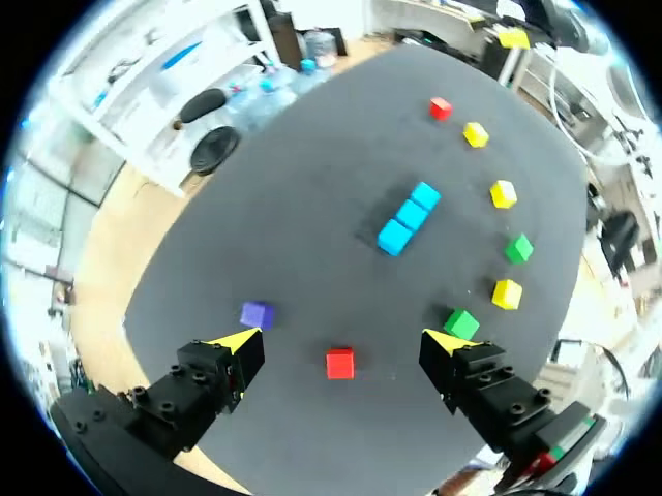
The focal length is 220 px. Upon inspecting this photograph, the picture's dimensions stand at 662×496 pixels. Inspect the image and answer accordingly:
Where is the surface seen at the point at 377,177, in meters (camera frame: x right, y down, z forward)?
(0.053, -0.112, 0.307)

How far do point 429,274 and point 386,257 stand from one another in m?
0.062

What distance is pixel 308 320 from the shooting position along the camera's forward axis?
10.47 inches

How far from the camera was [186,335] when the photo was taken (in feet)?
0.891

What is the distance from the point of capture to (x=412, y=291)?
0.865 feet

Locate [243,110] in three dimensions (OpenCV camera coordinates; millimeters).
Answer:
(-537, -786, 922)

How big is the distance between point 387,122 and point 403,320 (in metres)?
0.329

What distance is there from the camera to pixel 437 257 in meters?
0.271

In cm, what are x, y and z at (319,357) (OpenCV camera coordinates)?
(-2.8, 13.2, 25.3)

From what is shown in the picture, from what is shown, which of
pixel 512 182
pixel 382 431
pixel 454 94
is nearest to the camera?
pixel 382 431

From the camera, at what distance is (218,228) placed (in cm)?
31.1

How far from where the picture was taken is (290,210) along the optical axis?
306 mm

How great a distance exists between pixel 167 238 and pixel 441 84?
68.8 cm

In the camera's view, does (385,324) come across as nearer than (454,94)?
Yes

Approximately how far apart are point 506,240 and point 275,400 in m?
0.412

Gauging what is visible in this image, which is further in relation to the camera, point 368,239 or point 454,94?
point 454,94

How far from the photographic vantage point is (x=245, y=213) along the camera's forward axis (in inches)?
12.29

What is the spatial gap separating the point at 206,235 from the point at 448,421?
47.0 cm

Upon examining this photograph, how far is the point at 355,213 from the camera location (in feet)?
0.971

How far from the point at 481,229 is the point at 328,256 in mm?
228

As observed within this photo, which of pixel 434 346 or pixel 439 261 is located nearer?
pixel 434 346

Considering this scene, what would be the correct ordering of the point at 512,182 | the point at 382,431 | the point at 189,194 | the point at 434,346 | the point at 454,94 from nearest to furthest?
the point at 434,346 < the point at 382,431 < the point at 512,182 < the point at 454,94 < the point at 189,194

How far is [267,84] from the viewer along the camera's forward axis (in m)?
0.810
